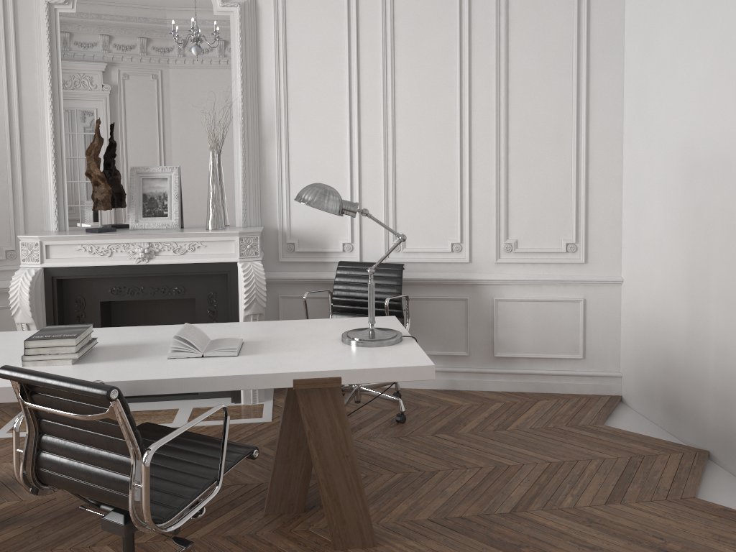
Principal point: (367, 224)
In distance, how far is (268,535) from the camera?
2.61 meters

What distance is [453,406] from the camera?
408cm

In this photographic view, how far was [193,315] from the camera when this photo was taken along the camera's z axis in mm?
4481

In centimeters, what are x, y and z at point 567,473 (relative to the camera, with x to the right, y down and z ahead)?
(98, 123, 313)

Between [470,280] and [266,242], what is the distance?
147 cm

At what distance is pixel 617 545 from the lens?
2508 millimetres

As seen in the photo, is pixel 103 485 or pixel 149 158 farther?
pixel 149 158

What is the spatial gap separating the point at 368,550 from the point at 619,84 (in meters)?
3.18

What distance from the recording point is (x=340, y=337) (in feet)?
9.40

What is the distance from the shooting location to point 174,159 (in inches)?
173

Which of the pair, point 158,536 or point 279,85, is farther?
point 279,85

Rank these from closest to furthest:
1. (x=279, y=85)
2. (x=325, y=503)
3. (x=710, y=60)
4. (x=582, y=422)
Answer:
(x=325, y=503) → (x=710, y=60) → (x=582, y=422) → (x=279, y=85)

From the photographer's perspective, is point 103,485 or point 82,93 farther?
point 82,93

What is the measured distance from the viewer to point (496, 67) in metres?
4.22

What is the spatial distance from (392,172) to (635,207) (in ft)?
5.20

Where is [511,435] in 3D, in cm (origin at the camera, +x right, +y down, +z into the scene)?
(82, 120, 361)

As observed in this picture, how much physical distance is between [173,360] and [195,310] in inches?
68.7

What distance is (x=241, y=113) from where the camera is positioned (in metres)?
4.40

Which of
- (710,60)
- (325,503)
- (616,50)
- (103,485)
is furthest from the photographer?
(616,50)

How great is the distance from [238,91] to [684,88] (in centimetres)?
279

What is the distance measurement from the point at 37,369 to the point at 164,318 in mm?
2039

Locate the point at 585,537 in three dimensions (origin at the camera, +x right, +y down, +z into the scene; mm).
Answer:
(878, 1267, 2567)

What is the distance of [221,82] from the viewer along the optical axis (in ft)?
14.5
